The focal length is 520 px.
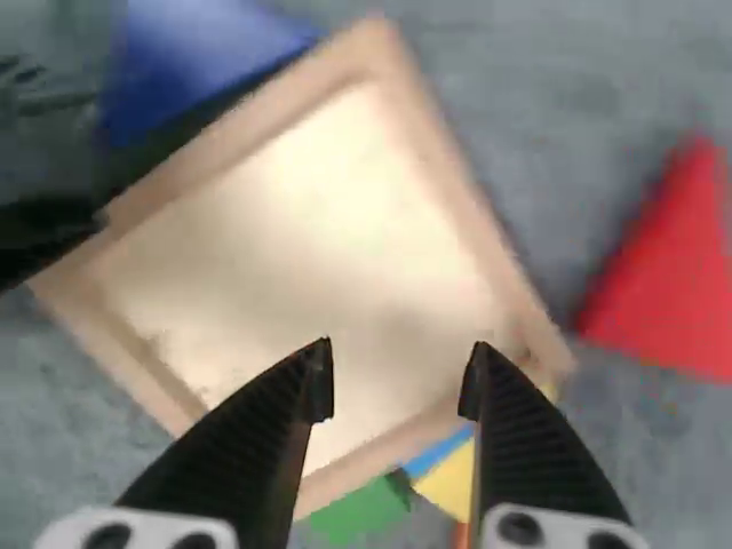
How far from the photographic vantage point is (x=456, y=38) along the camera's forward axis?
13.9 centimetres

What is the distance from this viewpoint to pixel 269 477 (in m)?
0.085

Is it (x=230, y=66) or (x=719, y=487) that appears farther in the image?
(x=719, y=487)

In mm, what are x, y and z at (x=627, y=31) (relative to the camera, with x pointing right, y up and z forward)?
(72, 64, 140)

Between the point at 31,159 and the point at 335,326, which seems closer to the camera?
the point at 31,159

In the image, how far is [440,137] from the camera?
147mm

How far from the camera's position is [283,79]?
0.463ft

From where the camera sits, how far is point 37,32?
0.146 meters

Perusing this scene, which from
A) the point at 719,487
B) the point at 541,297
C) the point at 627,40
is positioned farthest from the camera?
the point at 719,487

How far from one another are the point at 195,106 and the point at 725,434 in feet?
0.740

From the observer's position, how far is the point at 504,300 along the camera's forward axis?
172 mm

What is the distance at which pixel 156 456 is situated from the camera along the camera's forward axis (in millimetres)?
198

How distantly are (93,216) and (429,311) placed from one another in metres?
0.106

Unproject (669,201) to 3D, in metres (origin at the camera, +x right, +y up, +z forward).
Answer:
(0.089, 0.019, 0.151)

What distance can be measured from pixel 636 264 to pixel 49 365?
195 mm

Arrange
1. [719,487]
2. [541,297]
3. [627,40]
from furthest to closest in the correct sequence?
[719,487] → [541,297] → [627,40]

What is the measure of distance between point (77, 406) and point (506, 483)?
0.162m

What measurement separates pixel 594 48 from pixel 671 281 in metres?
0.074

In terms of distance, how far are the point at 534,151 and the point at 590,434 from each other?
0.114m

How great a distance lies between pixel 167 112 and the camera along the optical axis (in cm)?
15.0

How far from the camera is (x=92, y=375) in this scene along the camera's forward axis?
0.597 ft

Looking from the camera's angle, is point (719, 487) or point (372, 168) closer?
point (372, 168)

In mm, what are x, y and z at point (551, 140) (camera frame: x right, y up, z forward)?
(55, 37, 151)
